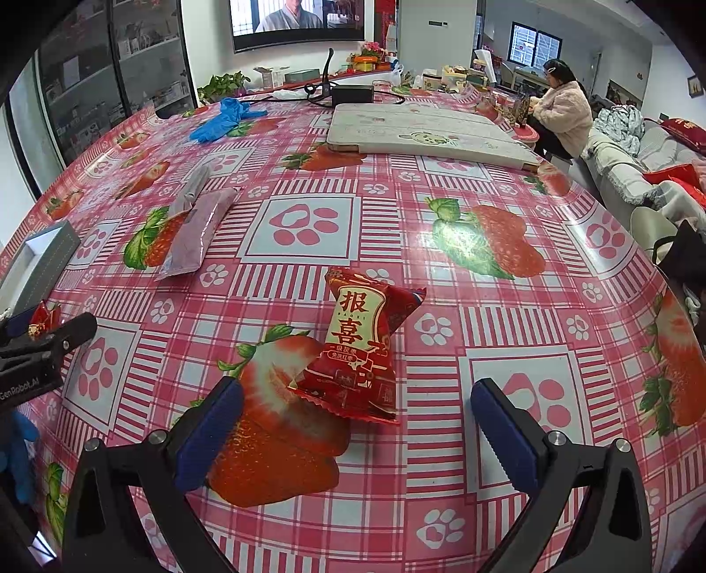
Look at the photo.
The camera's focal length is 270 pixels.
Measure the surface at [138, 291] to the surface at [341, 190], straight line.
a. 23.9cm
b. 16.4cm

b

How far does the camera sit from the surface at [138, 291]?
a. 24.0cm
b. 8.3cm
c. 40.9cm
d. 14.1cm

d

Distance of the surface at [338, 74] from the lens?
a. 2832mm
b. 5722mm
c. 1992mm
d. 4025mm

c

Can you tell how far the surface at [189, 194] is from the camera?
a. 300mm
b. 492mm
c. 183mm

c

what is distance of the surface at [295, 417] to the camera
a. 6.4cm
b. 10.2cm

b

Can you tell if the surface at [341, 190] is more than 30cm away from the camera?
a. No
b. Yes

a

